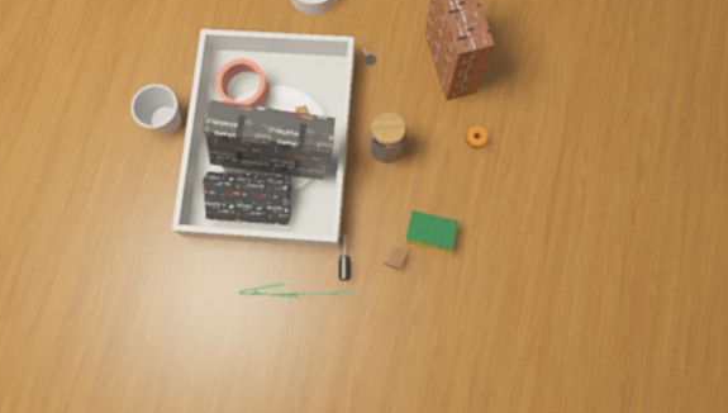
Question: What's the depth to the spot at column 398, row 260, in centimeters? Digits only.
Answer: 130

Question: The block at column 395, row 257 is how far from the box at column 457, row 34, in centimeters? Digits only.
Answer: 41

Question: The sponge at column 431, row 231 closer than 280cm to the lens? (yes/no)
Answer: Yes.

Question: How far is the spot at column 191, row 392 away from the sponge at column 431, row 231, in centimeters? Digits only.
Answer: 52

